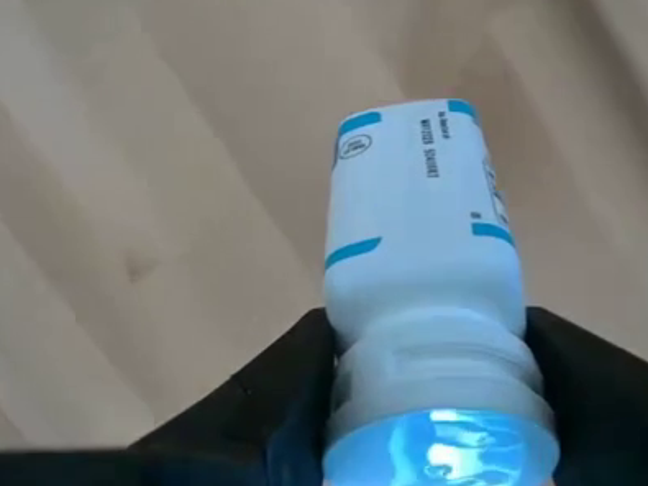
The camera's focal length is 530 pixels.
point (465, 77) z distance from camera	246 millimeters
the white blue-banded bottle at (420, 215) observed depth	98 millimeters
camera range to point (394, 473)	85 millimeters
